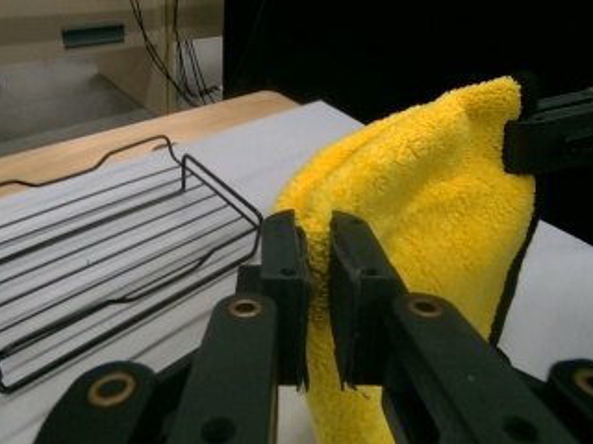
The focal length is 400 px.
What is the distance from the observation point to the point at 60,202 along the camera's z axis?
1.149 ft

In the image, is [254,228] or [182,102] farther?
[182,102]

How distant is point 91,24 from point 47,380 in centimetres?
139.2

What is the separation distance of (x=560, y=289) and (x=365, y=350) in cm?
39.4

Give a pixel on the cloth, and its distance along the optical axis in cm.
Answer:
[423, 213], 15.6 cm

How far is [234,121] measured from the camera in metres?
0.557

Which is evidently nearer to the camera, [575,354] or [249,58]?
[575,354]

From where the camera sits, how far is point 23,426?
21.2 centimetres

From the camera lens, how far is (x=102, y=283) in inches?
11.56

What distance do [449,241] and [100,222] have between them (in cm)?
29.2

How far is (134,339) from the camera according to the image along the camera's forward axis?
0.869 ft

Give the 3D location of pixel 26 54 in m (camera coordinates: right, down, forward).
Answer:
(-0.838, -0.522, 1.191)

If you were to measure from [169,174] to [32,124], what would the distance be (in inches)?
56.74

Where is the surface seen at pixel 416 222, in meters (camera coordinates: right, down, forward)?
(0.045, 0.000, 0.154)

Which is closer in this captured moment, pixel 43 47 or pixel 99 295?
pixel 99 295

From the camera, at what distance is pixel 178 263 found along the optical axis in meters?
0.323

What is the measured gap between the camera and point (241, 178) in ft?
1.417

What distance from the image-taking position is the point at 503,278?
0.592 ft
